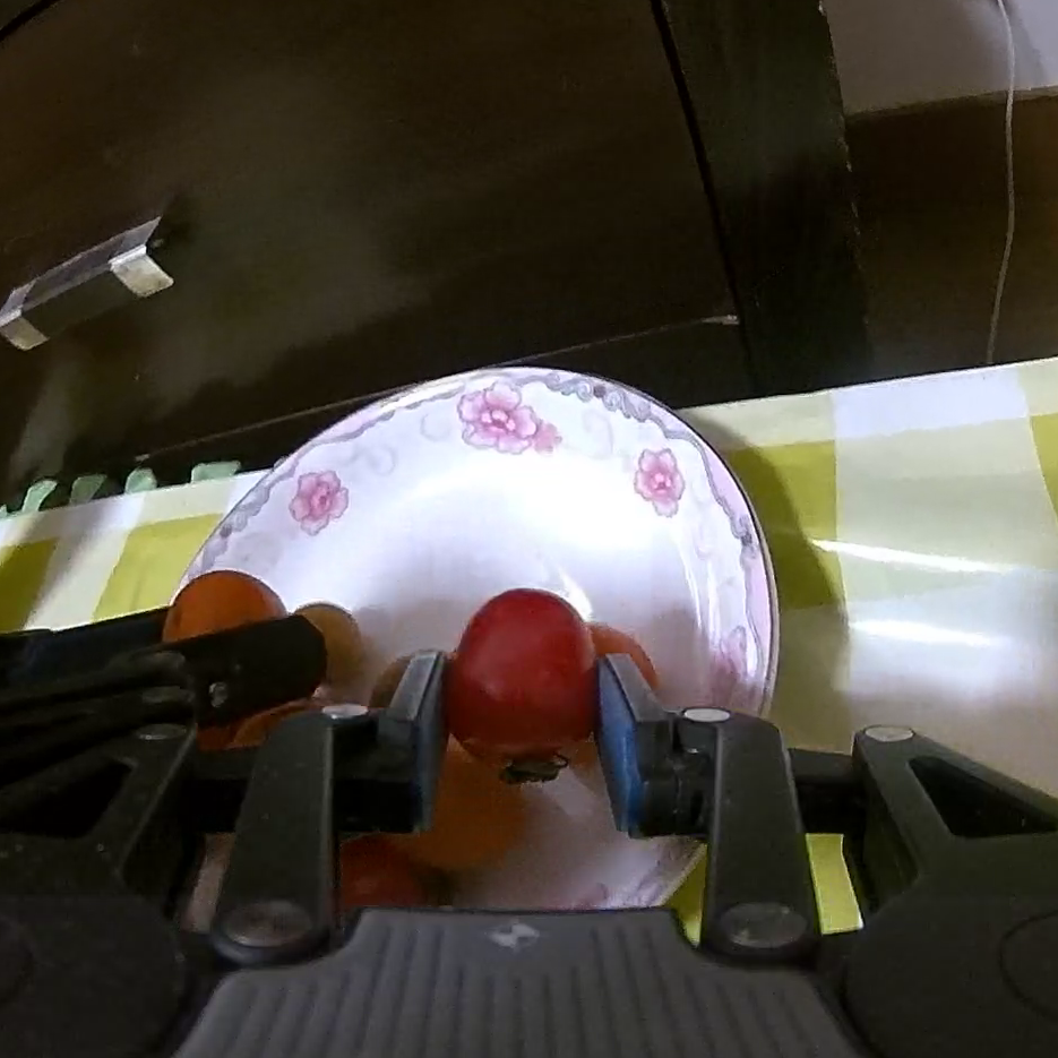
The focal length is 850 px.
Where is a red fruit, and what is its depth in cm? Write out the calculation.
Location: (521, 674)
Endpoints: (516, 590), (523, 761)
Size in the image = sqrt((523 - 516)^2 + (761 - 590)^2) = 171 px
Real size ≈ 3.0 cm
Distance from the camera = focal length * real size / size in the image = 850 * 3.0 / 171 = 14.9 cm
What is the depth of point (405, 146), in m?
0.256
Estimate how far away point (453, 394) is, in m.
0.259
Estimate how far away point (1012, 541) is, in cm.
18.4
